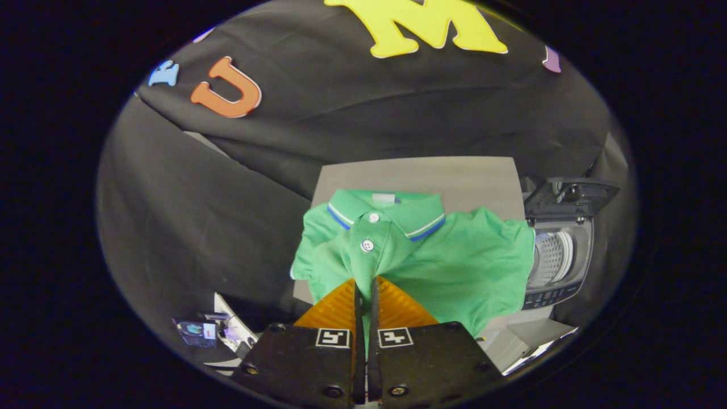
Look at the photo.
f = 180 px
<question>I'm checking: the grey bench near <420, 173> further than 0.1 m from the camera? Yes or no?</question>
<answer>yes</answer>
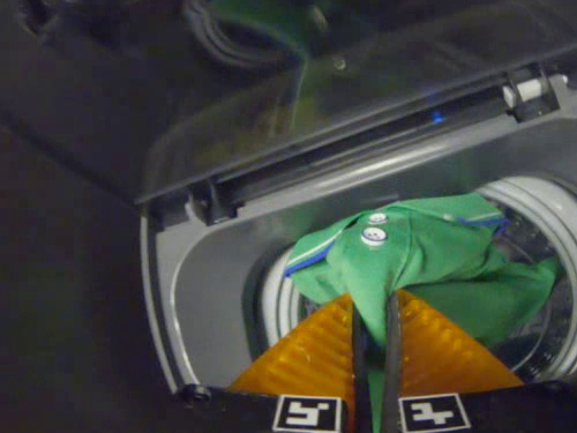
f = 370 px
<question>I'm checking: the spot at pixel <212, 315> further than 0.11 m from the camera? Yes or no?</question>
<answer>yes</answer>
